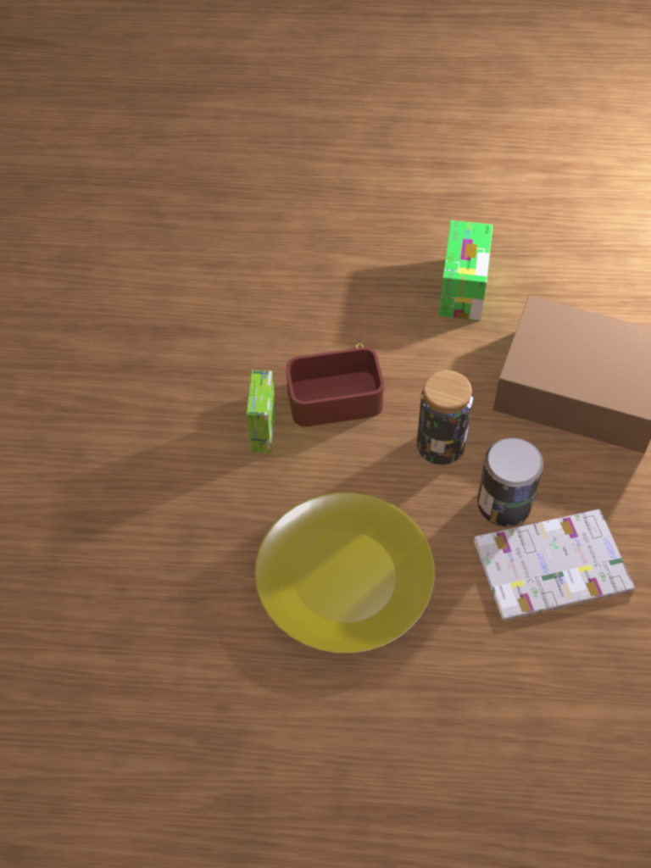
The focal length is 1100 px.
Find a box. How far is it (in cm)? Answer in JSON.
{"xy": [465, 270], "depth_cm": 161.4}
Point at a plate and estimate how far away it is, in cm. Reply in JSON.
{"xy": [345, 572], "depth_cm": 142.8}
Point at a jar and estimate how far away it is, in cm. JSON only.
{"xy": [444, 417], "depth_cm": 142.7}
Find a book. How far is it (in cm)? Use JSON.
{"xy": [553, 564], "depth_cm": 142.3}
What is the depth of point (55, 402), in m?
1.60
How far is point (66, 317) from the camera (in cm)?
168.8
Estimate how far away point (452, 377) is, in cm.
143.9
